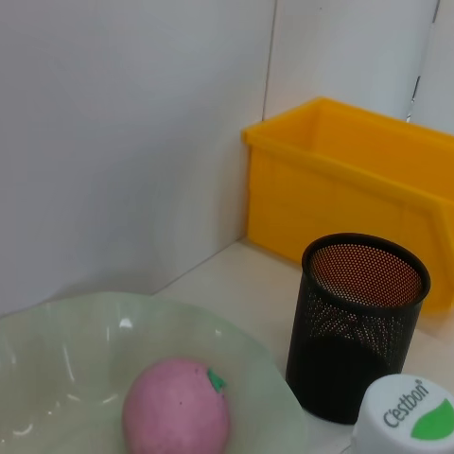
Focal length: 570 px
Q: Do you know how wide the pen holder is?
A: 3.0 inches
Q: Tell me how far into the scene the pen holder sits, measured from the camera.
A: 13.5 inches
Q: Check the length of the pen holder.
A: 5.1 inches
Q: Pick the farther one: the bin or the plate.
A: the bin
